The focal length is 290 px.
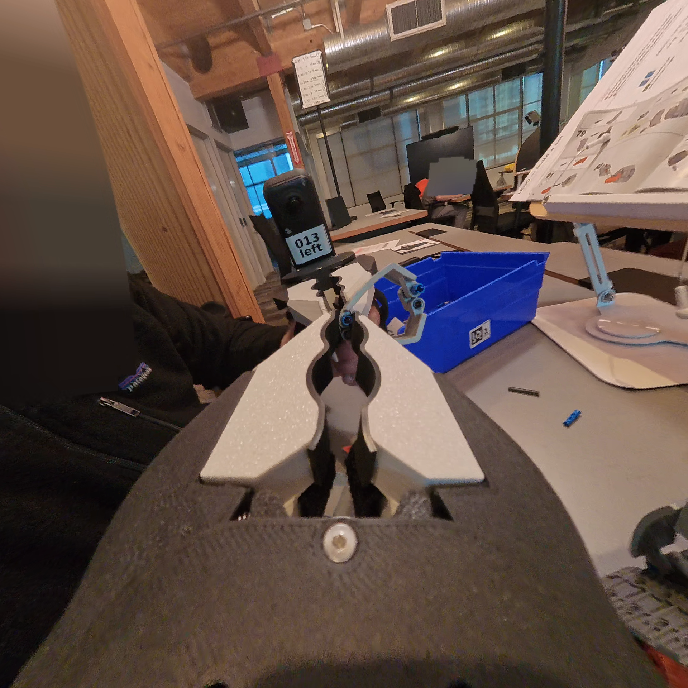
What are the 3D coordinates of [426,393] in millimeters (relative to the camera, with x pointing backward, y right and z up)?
(-86, 25, -15)

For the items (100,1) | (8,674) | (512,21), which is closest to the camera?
(8,674)

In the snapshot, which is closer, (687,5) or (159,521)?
(159,521)

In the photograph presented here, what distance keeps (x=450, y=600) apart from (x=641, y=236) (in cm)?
300.8

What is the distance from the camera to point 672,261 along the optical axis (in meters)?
0.53

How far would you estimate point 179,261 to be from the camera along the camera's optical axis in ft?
2.24

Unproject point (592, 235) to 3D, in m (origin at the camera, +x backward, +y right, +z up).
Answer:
(-0.396, 0.342, 0.148)

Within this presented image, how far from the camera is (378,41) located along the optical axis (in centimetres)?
365.1

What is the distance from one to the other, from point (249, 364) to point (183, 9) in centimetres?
497.7

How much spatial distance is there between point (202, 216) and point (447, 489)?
0.77 meters

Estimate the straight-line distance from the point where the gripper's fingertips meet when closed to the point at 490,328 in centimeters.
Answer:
33.6

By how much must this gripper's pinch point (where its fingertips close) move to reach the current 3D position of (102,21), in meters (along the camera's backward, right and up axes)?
(-0.353, -0.424, 0.551)

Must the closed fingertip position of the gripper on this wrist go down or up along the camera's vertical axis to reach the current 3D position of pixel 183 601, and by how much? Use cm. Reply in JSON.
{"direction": "down", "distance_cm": 5.3}

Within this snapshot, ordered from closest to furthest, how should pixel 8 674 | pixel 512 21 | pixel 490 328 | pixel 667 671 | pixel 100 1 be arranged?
pixel 667 671 → pixel 8 674 → pixel 490 328 → pixel 100 1 → pixel 512 21

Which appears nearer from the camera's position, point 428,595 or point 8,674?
point 428,595

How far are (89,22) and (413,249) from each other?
1068 mm

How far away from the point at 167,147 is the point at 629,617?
0.85 metres

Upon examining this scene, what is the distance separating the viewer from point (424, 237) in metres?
1.47

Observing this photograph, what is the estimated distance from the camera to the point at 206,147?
173.46 inches

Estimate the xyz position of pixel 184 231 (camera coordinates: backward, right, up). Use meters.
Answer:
(-0.656, -0.363, 0.256)

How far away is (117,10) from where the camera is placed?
1.733 ft

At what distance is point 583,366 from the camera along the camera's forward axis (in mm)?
349

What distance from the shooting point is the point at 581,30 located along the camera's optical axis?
189.69 inches

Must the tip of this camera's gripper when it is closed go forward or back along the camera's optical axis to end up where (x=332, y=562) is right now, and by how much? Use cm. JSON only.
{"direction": "back", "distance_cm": 10.5}

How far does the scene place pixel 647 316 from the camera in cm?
39.6

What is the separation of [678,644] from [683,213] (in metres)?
0.31

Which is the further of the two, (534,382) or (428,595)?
(534,382)
